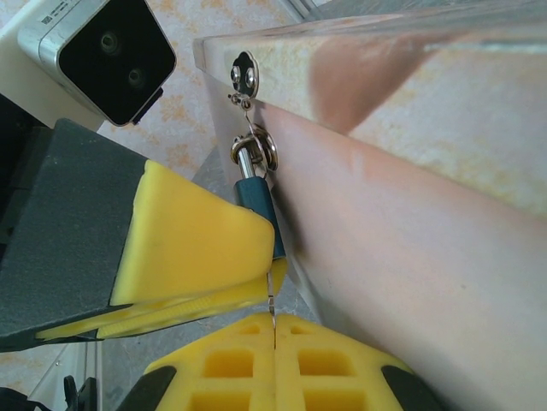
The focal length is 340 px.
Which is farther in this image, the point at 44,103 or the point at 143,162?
the point at 44,103

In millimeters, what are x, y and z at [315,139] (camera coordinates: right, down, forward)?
(8, -13, 69)

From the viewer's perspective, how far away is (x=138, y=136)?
2.048 feet

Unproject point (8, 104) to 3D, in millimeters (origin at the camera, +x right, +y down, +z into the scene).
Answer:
(-76, -28, 94)

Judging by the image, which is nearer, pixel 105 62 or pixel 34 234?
pixel 34 234

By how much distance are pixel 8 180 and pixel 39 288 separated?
3.8cm

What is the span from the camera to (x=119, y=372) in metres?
0.443

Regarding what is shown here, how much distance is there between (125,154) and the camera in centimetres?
8.3

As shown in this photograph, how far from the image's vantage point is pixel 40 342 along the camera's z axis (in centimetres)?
8.2

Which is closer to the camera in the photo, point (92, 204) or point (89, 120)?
point (92, 204)

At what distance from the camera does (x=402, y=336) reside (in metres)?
0.063

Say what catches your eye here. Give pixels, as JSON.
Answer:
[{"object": "key", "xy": [271, 295]}]

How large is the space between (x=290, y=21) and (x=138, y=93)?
0.658 metres

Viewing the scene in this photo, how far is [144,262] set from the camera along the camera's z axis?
0.074 meters

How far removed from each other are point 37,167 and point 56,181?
0.014 m

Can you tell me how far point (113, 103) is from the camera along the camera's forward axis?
13.5cm

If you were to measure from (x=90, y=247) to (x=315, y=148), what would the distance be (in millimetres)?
54

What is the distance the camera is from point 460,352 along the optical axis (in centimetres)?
4.9
